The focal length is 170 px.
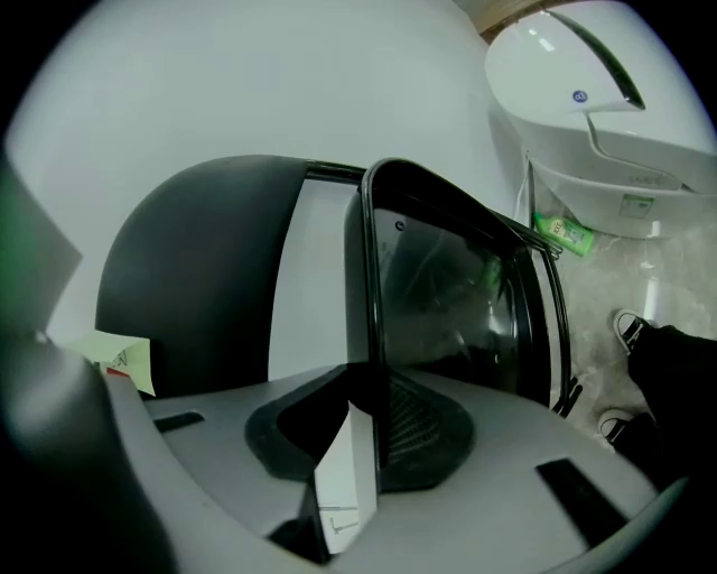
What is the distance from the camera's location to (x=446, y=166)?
0.853 feet

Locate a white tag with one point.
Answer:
(342, 477)

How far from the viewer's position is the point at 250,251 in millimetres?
124

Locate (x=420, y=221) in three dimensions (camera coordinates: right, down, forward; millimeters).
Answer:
(62, -61, 159)

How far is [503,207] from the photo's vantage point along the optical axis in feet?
1.154

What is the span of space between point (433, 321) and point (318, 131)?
268 mm

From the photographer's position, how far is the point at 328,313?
8.46 inches

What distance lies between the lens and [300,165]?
15.5 centimetres

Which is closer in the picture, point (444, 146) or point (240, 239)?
point (240, 239)

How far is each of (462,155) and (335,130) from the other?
0.266m

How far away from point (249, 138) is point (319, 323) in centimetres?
25.5

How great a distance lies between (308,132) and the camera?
0.573ft

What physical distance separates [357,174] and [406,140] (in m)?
0.123

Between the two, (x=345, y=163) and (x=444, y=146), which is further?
(x=444, y=146)

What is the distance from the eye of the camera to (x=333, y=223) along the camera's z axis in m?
0.202

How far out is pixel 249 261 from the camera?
12.3 cm

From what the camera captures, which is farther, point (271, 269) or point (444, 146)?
point (444, 146)

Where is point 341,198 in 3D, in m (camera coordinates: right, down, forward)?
(-0.022, -0.104, 0.199)
